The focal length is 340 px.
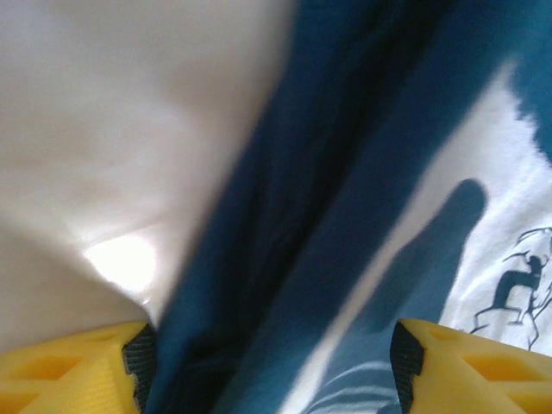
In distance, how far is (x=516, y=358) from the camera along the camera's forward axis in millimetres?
69

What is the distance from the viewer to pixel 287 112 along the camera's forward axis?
77 millimetres

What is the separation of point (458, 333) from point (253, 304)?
5.1 centimetres

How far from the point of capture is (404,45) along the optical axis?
0.075 meters

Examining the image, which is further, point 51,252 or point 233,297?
point 233,297

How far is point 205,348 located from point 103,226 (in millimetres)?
47

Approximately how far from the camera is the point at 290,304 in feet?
0.281

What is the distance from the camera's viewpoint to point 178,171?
0.241ft

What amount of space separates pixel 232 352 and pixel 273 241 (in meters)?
0.036

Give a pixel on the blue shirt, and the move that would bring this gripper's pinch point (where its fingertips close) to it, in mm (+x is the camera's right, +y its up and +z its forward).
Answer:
(362, 155), offset (21, 47, -13)

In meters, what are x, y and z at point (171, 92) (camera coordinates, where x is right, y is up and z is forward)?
(-0.019, 0.023, 0.065)

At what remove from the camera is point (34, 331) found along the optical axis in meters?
0.075

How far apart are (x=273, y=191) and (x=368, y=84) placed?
0.109 ft

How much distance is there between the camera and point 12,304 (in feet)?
0.230

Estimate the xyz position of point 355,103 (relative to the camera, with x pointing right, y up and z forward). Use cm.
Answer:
(2.0, 2.5, 7.9)

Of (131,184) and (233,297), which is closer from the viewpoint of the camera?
(131,184)

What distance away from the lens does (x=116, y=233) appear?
0.241ft

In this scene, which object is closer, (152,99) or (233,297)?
(152,99)
